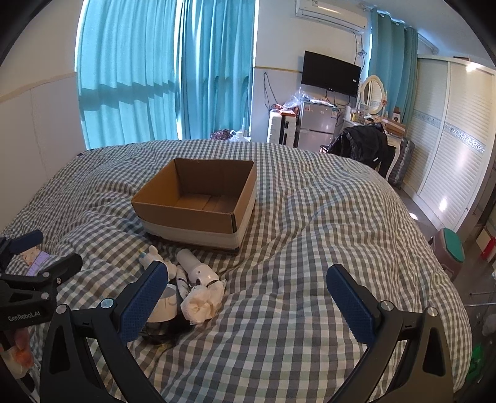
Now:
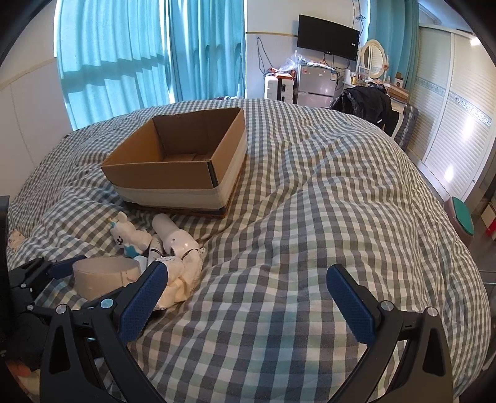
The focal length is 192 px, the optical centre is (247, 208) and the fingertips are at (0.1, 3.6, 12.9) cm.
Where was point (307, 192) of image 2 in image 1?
[305, 237]
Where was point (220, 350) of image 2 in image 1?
[243, 349]
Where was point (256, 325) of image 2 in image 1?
[269, 332]
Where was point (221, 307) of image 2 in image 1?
[242, 321]
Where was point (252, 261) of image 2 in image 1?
[262, 290]
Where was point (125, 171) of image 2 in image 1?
[154, 210]
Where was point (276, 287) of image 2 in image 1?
[281, 308]
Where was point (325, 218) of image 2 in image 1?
[318, 260]
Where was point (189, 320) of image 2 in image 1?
[218, 331]
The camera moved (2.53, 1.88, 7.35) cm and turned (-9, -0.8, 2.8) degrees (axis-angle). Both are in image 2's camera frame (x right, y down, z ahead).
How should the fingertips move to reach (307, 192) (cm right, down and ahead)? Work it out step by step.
In image 1: (305, 237)
Lens distortion: too large to triangulate
Depth by eye ≈ 28.2 cm
Right of the camera ≈ 9.1 cm
Down from the camera ≈ -2.4 cm
Offset = (right, down, depth) − fingertips = (9.1, -2.4, 28.2) − (0.1, 3.6, 12.9) = (9.0, -6.0, 15.3) cm
Would the fingertips close on that exact spot? no
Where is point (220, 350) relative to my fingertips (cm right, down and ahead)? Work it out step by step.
In image 1: (243, 349)
Lens distortion: too large to triangulate
Depth by eye ≈ 11.2 cm
Right of the camera ≈ -2.0 cm
Down from the camera ≈ 10.5 cm
Offset = (right, down, depth) − fingertips = (-2.0, 10.5, 11.2) − (0.1, 3.6, 12.9) = (-2.1, 6.9, -1.7) cm
Would the fingertips close on that exact spot? no
